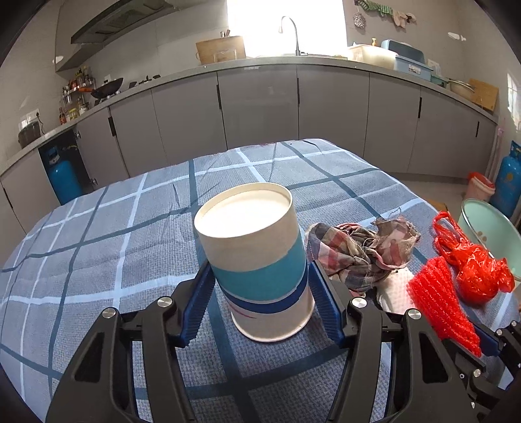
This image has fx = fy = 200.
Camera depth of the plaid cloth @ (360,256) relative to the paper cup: farther.
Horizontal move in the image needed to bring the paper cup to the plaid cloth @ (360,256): right.
